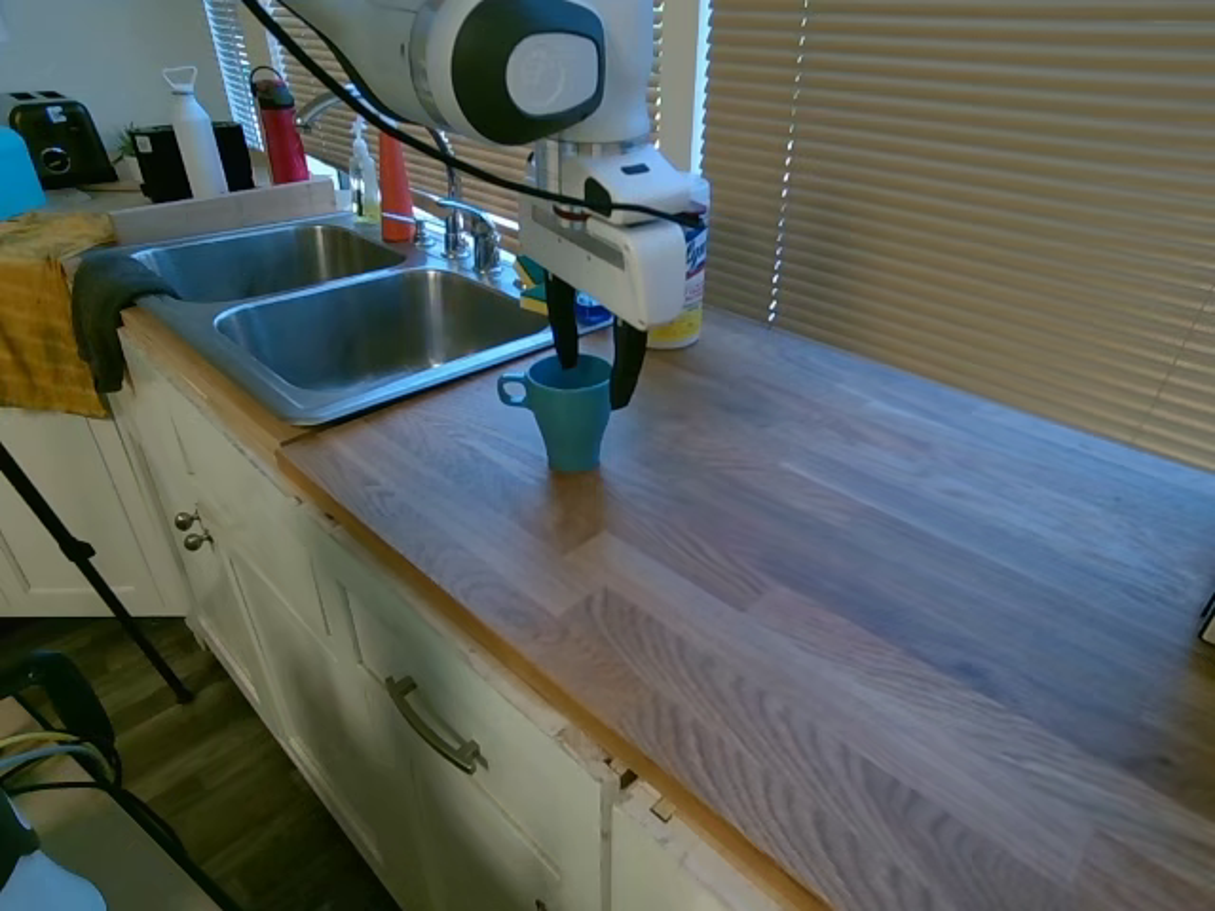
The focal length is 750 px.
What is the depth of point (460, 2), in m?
0.420
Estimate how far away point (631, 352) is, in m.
0.604
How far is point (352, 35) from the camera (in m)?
0.483
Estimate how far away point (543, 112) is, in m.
0.453
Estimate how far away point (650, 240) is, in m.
0.517
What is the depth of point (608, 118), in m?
0.511
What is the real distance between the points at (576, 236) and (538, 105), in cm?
14.9
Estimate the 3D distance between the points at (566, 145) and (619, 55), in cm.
6.6
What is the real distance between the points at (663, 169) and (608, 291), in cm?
9.6
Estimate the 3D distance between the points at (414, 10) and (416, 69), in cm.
3.3
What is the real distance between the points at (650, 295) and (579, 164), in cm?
10.2
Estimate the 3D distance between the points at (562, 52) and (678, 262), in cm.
15.6
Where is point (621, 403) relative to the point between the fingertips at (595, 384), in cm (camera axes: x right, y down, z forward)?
2.3, 2.0, -3.8
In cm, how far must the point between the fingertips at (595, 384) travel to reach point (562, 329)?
5.8
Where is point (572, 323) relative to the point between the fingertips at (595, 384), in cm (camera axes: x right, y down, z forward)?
-2.1, -5.6, 0.2
